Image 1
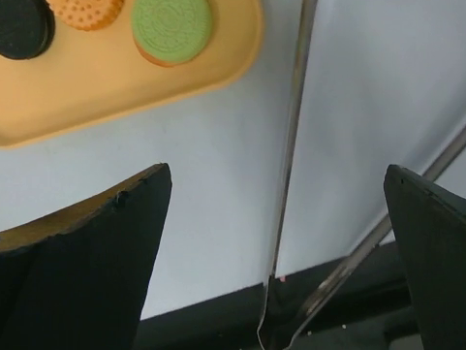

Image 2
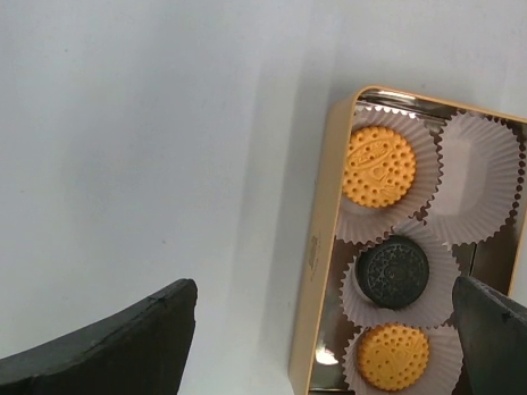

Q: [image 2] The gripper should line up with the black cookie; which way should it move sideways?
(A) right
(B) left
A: (A) right
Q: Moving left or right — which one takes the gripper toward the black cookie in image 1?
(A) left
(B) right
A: (A) left
